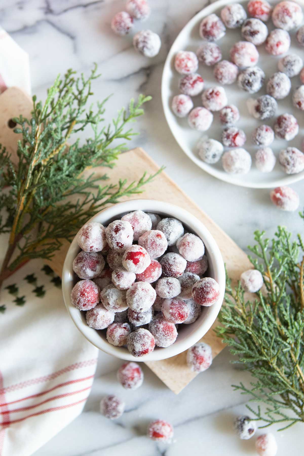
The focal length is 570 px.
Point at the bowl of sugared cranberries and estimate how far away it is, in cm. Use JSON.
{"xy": [143, 280], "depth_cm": 34.7}
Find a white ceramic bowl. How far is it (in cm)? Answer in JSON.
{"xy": [186, 330], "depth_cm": 36.7}
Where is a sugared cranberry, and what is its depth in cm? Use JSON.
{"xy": [85, 294], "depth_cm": 34.7}
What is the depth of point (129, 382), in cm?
47.9
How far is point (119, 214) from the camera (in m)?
0.37
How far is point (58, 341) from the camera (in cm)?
45.7
